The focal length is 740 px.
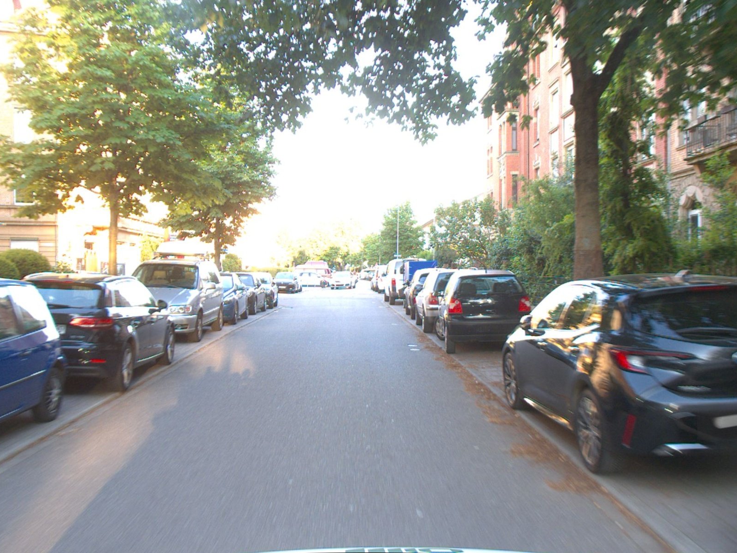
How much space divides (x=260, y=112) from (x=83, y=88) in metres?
4.54

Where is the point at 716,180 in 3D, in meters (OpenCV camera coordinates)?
(9.17, -2.40, 19.60)

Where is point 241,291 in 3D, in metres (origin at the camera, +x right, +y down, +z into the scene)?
(-3.80, 0.43, 22.17)

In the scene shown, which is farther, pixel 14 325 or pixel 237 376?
pixel 237 376

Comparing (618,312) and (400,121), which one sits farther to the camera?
(400,121)

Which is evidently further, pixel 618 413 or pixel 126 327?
pixel 126 327

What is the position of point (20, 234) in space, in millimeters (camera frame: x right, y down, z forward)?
(-20757, -2402, 44288)

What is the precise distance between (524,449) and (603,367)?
134 centimetres

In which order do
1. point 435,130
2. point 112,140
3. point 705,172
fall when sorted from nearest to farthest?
point 435,130 → point 112,140 → point 705,172

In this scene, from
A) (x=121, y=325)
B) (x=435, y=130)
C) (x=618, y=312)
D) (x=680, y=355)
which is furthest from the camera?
(x=435, y=130)

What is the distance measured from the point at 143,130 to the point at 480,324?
832 centimetres

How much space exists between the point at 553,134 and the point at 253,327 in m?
27.3

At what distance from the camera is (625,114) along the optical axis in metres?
14.9

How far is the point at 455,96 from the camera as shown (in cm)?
1286

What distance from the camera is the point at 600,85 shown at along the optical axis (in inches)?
430

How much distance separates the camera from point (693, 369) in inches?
202

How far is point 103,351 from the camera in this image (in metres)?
9.03

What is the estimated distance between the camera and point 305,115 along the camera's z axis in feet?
45.3

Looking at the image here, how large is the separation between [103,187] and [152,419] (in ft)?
40.1

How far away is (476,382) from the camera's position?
1039 cm

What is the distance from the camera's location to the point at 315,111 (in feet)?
47.0

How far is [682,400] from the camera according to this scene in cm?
506

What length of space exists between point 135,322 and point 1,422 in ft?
11.2
